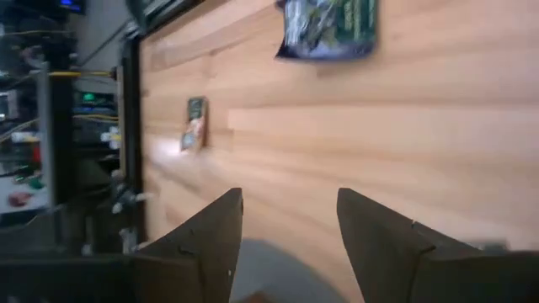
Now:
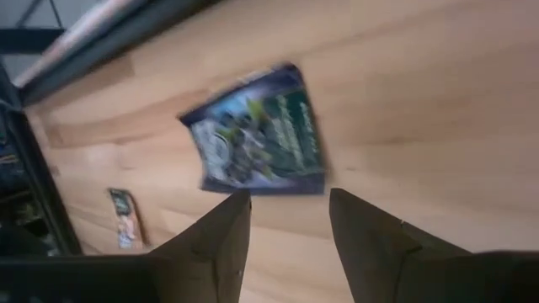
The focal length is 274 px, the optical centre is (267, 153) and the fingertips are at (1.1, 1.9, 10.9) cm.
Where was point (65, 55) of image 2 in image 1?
out of view
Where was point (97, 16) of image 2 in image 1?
out of view
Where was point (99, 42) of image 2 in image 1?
out of view
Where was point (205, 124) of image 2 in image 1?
[295, 1]
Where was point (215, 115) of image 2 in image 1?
out of view
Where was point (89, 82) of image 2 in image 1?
[206, 5]
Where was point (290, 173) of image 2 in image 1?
[347, 43]
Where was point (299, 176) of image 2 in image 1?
[354, 44]
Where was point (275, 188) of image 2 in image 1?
[332, 57]
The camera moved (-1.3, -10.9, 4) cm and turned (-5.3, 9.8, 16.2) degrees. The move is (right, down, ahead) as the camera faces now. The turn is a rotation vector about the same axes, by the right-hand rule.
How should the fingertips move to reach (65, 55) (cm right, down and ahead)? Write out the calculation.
Same point in image 1: out of view, so can't triangulate
Estimated depth ≈ 22.8 cm
Right of the camera ≈ -17.0 cm
Down from the camera ≈ -8.3 cm
From the fingertips = (right, down, depth) − fingertips = (-17.0, -8.3, 22.8) − (1.1, 1.9, 10.9) = (-18.1, -10.2, 11.9) cm
Between the fingers? no
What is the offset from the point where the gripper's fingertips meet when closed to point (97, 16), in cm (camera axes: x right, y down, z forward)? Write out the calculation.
Same point in image 1: out of view, so can't triangulate
Estimated depth ≈ 19.0 cm
Right of the camera = (x − centre x) × depth ÷ focal length = (97 − 267) × 19.0 ÷ 274 = -11.8 cm
Down from the camera = (y − centre y) × depth ÷ focal length = (16 − 153) × 19.0 ÷ 274 = -9.5 cm
From the fingertips = (right, down, depth) − fingertips = (-11.8, -9.5, 19.0) − (1.1, 1.9, 10.9) = (-12.9, -11.4, 8.1) cm
Between the fingers? no
